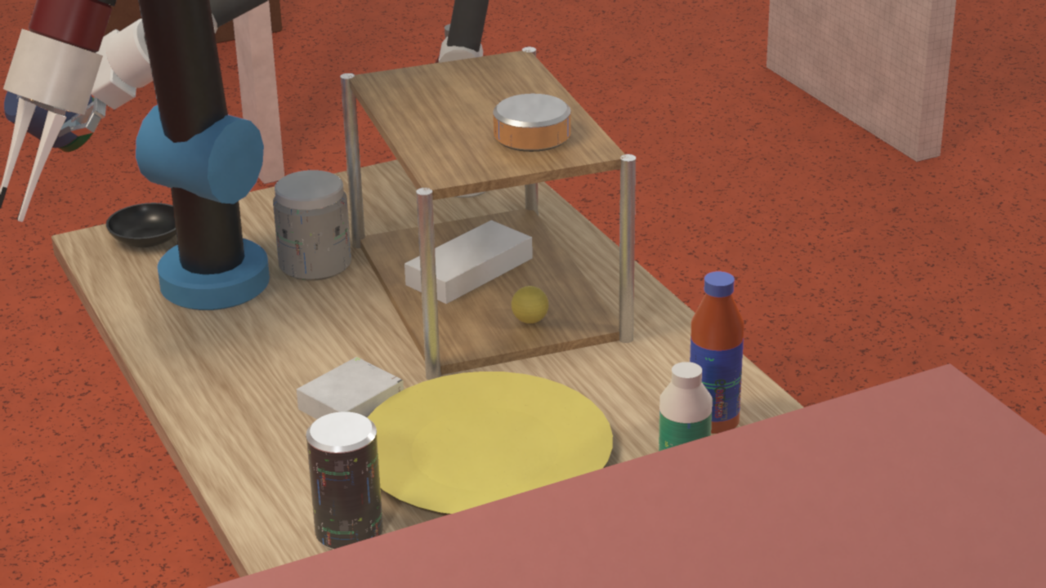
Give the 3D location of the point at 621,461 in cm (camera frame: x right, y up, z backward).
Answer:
(10.1, -17.1, -190.6)

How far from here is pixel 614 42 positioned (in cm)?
456.0

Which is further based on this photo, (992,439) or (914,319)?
(914,319)

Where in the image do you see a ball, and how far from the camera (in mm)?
(529,305), 2100 mm

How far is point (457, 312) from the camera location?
7.059 ft

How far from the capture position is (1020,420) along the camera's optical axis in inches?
42.71

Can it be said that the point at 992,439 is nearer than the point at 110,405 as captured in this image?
Yes

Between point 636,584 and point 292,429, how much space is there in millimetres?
1051

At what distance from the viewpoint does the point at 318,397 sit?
6.466 ft

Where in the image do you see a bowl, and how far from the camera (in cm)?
[143, 224], 237.1 cm

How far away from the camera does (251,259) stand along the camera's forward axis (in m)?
2.22

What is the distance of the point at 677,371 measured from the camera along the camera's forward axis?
1.84 m

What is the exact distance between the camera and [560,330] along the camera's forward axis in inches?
83.16

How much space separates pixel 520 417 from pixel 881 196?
6.579ft

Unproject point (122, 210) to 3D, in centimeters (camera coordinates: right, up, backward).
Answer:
(-50.9, 10.6, -236.3)

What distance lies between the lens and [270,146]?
3869 millimetres

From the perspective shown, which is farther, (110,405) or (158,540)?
(110,405)

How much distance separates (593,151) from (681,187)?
185.9 centimetres

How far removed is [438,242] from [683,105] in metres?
2.01
